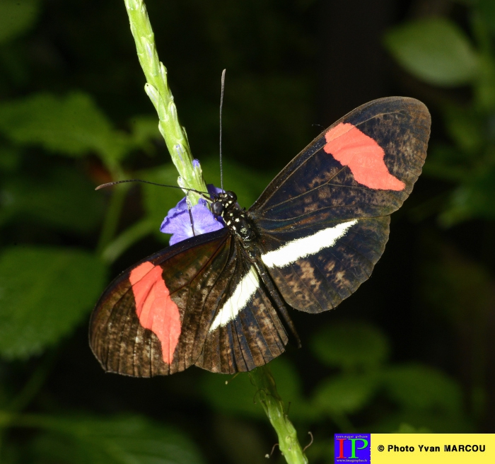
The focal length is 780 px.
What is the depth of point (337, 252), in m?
0.13
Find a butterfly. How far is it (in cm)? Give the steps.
Position in the image: (268, 252)
Opposite edges: (112, 371), (429, 128)
Size in pixels = sqrt((429 - 112)^2 + (371 - 128)^2) = 399 px
Real size: about 6.5 cm
Distance = focal length * real size / size in pixels = 780 * 6.5 / 399 = 12.7 cm
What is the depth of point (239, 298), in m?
0.12
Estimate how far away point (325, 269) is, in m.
0.13
